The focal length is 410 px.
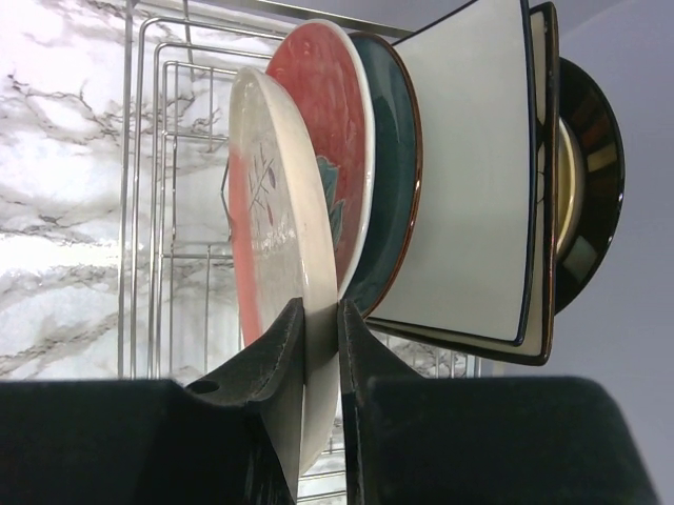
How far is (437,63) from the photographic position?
0.941 ft

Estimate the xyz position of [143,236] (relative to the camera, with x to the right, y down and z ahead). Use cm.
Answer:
(-18.1, -1.7, 38.0)

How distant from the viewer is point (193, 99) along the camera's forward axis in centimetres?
39.2

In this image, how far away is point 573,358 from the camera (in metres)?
0.398

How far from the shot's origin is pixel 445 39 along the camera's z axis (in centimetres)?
28.0

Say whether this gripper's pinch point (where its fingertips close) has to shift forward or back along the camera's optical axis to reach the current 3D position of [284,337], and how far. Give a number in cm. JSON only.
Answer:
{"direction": "back", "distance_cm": 4.4}

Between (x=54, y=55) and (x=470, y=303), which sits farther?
(x=54, y=55)

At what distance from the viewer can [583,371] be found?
0.387 meters

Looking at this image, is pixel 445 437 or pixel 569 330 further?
pixel 569 330

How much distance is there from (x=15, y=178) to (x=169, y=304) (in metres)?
0.166

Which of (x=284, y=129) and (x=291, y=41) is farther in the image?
(x=291, y=41)

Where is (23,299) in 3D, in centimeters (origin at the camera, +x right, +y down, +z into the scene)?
(-27.1, 3.8, 35.0)

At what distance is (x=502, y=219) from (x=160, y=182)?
0.301 meters

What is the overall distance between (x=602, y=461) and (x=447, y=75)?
0.959 ft

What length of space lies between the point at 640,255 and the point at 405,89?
26.0cm

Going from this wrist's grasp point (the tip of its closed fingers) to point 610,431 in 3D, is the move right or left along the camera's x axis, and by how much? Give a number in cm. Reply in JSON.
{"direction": "right", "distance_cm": 2.7}

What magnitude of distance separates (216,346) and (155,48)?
0.287 meters

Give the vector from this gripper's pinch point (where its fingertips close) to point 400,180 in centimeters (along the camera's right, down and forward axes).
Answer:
(3.9, -6.0, 7.8)

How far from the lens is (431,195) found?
292mm

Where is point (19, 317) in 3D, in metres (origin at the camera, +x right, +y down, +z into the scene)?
(-0.274, 0.054, 0.349)

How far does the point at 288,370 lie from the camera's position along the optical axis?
90 mm

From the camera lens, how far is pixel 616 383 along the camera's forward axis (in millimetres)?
356

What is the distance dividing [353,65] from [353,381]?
195mm

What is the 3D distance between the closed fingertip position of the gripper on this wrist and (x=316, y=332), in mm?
16

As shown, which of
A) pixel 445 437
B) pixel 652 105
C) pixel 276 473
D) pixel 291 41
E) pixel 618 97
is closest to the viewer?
pixel 445 437

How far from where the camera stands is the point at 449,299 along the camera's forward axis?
11.01 inches

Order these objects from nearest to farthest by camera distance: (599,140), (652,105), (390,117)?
(390,117), (599,140), (652,105)
